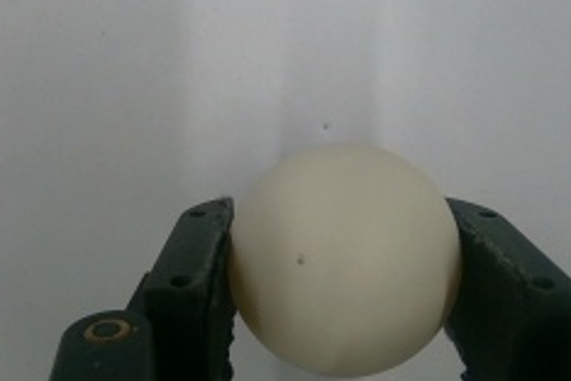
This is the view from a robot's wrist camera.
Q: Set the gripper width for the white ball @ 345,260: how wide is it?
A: 3.5 centimetres.
